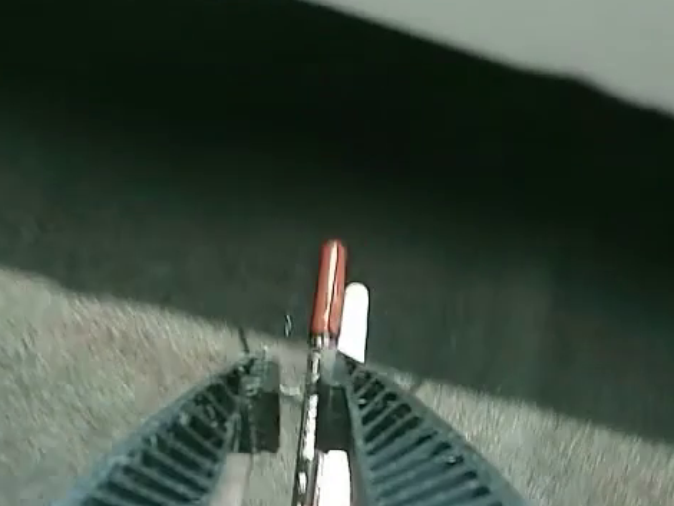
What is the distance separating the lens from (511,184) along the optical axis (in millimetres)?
318

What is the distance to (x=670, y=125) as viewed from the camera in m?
0.34

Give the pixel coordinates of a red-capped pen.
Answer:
(326, 291)

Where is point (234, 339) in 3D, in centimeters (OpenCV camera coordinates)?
(-4.4, 3.7, 27.4)

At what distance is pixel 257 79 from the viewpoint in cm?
32.4

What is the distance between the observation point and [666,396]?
28.7 centimetres

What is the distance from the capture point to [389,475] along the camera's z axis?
3.74 inches

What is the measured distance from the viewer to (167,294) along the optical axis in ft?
0.91

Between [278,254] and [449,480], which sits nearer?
[449,480]

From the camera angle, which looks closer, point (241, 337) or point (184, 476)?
point (184, 476)

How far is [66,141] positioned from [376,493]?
260 mm

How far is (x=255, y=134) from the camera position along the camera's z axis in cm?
31.2

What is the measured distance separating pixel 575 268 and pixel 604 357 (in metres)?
0.04

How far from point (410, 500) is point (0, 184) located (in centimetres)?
26.2

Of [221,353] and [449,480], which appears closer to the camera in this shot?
[449,480]

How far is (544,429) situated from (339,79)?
19.3 centimetres

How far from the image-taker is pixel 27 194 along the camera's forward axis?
0.29m

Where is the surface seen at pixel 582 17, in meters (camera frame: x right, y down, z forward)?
(0.117, -0.112, 0.312)
